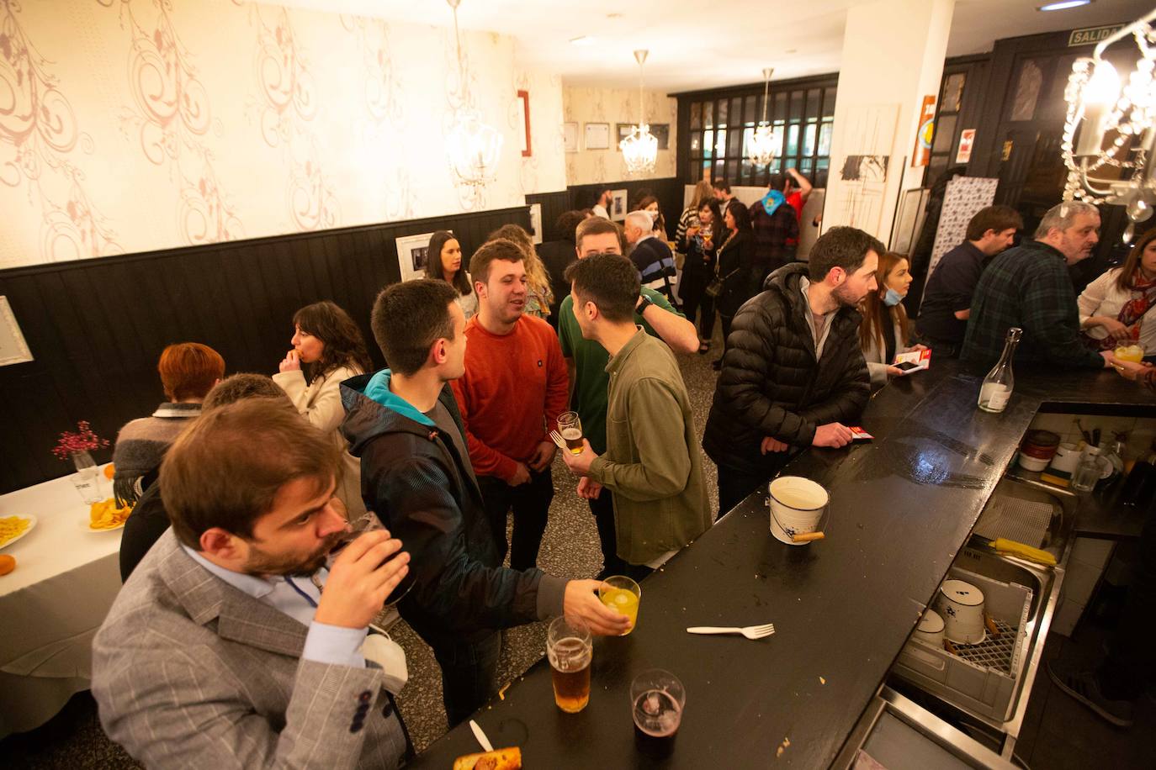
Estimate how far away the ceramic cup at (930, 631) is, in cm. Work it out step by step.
Edge pixels: (934, 611), (921, 641)
Actual size ≈ 10.3 cm
Size in pixels = √((934 − 921)² + (641 − 611)²) = 33 px
Focal length ≈ 510 px
Depth = focal length × actual size ÷ size in pixels = 510 × 10.3 ÷ 33 = 159.2 cm
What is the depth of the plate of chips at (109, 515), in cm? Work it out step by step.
Edge pixels: (89, 512), (130, 512)
Actual size ≈ 17.7 cm
Size in pixels = 130 − 89 = 41 px
Depth = focal length × actual size ÷ size in pixels = 510 × 17.7 ÷ 41 = 220.2 cm
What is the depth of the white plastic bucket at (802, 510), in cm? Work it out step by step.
Edge pixels: (798, 476), (798, 545)
Actual size ≈ 20.0 cm
Size in pixels = 545 − 476 = 69 px
Depth = focal length × actual size ÷ size in pixels = 510 × 20.0 ÷ 69 = 147.8 cm
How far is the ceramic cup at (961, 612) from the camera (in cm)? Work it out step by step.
Edge pixels: (961, 580), (961, 644)
Actual size ≈ 19.8 cm
Size in pixels = 644 − 580 = 64 px
Depth = focal length × actual size ÷ size in pixels = 510 × 19.8 ÷ 64 = 157.8 cm
